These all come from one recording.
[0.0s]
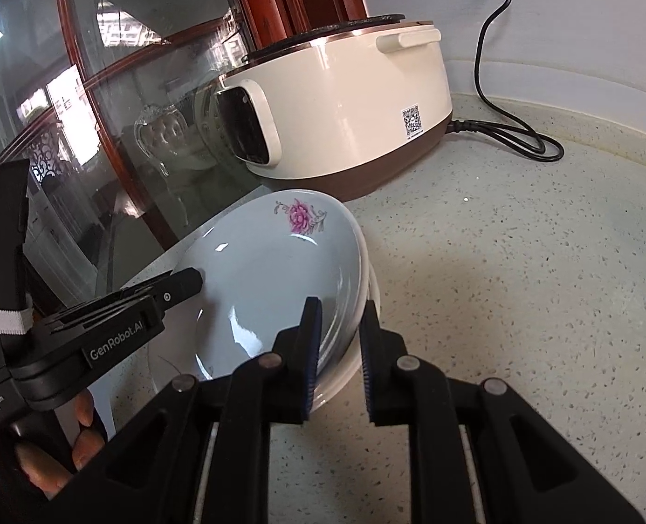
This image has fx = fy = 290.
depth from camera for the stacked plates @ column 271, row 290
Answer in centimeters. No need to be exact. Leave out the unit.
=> 17
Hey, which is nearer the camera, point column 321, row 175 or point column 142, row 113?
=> point column 321, row 175
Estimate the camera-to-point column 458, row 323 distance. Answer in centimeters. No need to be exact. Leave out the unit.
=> 15
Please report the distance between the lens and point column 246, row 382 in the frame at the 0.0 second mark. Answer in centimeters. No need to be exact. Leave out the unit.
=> 7
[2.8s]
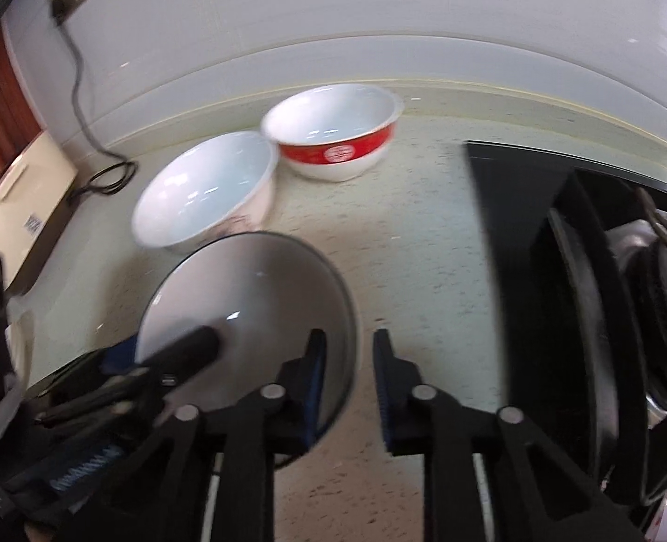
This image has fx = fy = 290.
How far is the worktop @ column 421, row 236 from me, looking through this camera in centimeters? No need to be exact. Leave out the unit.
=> 18
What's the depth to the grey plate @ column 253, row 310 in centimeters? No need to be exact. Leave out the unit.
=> 15
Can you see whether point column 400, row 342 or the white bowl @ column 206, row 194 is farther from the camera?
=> white bowl @ column 206, row 194
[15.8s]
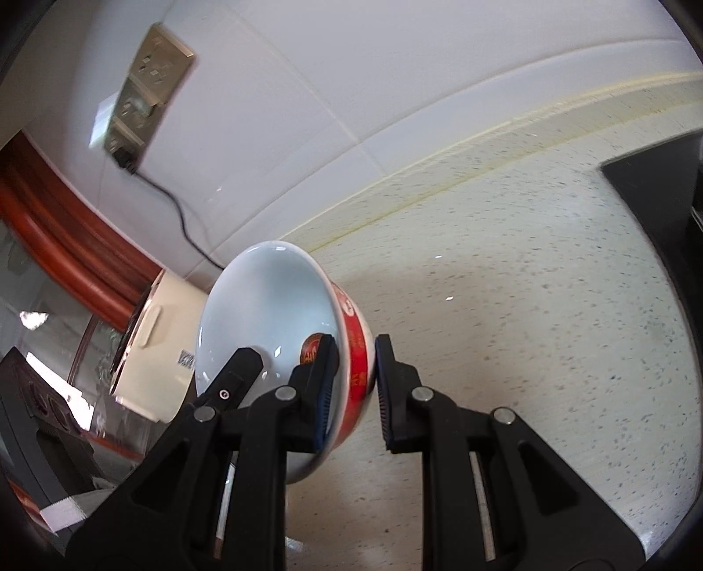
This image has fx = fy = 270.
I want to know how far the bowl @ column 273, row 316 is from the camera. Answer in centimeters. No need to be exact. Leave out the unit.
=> 14
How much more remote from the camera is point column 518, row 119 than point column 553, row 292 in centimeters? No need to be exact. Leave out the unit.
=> 4
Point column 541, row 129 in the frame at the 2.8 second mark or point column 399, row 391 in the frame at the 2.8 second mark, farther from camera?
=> point column 541, row 129 in the frame at the 2.8 second mark
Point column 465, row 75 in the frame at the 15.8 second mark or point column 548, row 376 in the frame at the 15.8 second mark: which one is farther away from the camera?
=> point column 465, row 75 in the frame at the 15.8 second mark
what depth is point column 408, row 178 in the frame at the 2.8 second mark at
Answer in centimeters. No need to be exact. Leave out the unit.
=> 21
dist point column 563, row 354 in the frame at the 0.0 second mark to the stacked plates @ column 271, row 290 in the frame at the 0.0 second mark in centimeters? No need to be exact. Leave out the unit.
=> 17
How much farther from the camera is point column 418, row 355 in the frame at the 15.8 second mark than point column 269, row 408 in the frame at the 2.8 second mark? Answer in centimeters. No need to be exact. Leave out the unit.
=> 12
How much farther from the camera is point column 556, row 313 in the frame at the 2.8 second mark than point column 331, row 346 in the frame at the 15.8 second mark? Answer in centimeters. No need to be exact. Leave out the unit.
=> 3
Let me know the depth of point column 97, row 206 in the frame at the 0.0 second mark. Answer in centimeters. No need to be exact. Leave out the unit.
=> 36
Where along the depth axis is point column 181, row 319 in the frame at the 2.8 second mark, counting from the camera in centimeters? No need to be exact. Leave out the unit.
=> 13
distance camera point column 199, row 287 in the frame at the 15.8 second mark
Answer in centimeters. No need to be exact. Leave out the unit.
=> 54
